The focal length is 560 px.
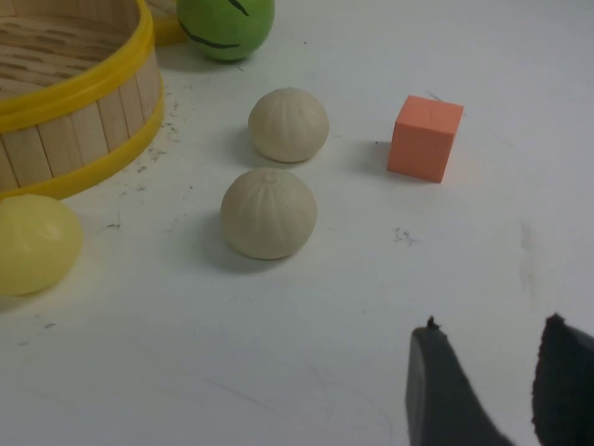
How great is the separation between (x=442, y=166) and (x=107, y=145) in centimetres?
19.9

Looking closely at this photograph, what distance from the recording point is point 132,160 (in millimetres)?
356

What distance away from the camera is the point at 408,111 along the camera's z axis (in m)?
0.336

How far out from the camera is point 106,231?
306mm

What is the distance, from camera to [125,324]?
0.259 m

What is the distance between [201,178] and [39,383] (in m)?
0.154

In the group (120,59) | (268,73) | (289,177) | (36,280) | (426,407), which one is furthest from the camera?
(268,73)

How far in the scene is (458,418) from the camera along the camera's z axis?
0.080 metres

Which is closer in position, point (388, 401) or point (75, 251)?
point (388, 401)

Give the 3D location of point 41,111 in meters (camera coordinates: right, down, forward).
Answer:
(-0.132, -0.058, 0.287)

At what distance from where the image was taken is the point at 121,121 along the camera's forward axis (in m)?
0.335

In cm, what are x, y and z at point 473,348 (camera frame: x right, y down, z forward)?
(7.8, 5.6, 25.3)

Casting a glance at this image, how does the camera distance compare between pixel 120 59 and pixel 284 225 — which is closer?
pixel 284 225

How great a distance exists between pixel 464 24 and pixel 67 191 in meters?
0.381

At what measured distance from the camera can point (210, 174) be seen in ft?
1.138

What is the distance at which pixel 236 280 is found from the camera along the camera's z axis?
281 millimetres

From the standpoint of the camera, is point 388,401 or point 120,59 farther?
point 120,59

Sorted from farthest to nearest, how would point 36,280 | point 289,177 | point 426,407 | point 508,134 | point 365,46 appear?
point 365,46, point 508,134, point 289,177, point 36,280, point 426,407

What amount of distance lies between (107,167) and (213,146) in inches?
2.75

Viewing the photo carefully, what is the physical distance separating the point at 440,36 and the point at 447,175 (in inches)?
8.06

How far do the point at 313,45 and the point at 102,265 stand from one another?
288mm

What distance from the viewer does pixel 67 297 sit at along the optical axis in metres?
0.270

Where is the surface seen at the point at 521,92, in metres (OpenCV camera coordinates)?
(0.166, -0.096, 0.428)
